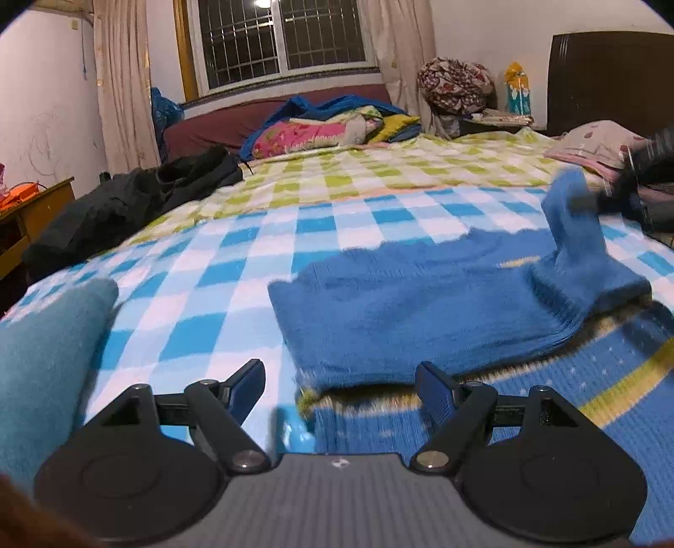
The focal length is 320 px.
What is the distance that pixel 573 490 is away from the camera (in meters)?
0.040

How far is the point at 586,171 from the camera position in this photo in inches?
25.97

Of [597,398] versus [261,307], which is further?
[261,307]

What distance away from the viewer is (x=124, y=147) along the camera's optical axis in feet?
5.240

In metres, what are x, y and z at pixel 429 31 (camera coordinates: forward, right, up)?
(1.632, 0.657, 1.919)

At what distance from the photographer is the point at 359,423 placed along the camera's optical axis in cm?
15.8

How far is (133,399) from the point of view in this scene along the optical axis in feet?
0.260

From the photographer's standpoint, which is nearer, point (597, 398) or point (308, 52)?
point (597, 398)

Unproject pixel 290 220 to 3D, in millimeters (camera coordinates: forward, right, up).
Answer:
(470, -75, 113)

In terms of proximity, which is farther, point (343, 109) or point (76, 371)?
point (343, 109)

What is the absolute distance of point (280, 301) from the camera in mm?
240

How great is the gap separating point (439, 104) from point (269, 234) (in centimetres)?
182.0

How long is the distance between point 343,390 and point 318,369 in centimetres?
1.9

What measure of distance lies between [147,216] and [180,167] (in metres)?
0.213

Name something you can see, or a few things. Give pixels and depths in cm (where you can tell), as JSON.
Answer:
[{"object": "teal cloth", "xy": [46, 337]}, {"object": "wide bed", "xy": [252, 252], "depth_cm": 38.1}, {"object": "blue knitted sweater", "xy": [400, 312], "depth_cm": 21.2}]

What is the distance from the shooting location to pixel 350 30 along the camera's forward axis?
5.732ft

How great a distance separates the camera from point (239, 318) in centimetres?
26.1

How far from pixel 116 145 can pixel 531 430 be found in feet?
7.933
